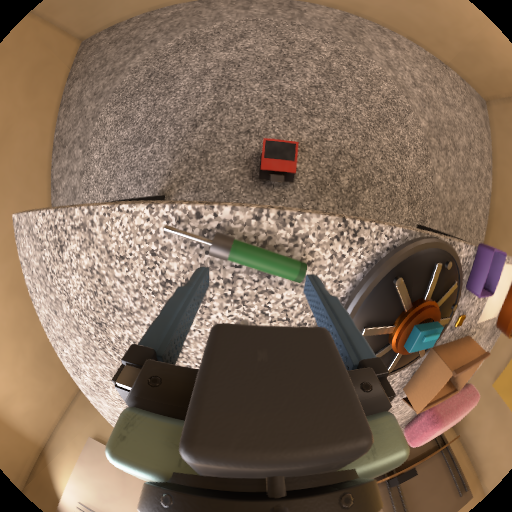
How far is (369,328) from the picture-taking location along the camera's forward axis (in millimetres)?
226

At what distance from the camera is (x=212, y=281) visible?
239 millimetres

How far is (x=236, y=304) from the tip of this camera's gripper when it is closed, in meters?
0.095

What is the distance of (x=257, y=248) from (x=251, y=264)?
18 millimetres

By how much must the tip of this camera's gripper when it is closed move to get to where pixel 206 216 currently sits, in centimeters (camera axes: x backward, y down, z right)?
(-4.6, -6.4, -5.6)

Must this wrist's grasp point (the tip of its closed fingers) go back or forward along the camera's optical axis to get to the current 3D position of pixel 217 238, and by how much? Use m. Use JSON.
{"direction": "forward", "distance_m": 0.031}

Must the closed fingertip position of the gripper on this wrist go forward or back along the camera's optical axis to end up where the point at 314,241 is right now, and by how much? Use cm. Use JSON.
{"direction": "forward", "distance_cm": 5.4}

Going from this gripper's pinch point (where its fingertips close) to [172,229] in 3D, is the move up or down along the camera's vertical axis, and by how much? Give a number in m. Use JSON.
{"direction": "up", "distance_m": 0.048}

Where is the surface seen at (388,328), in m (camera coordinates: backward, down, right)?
(-0.226, 0.102, 0.186)

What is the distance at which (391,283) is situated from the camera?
21.4 cm

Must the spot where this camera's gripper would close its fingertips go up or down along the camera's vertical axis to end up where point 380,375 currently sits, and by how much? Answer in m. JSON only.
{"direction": "down", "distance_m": 0.030}

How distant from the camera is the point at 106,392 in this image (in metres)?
0.363

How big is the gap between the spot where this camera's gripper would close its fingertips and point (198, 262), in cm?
9.5

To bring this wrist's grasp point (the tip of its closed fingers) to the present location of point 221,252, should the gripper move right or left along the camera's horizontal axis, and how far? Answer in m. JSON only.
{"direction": "left", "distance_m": 0.036}

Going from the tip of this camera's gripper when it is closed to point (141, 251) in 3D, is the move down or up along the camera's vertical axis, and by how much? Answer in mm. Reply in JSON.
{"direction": "up", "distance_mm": 26}

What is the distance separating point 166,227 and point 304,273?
6.15 inches

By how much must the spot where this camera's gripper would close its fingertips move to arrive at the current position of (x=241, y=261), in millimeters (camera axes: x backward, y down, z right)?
(-38, -14, -16)

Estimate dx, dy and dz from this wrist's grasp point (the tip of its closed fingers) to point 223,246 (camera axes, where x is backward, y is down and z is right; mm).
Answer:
(-30, -30, -34)

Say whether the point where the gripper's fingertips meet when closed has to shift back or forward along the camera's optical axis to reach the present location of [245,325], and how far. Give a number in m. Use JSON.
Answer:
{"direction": "back", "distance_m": 0.119}
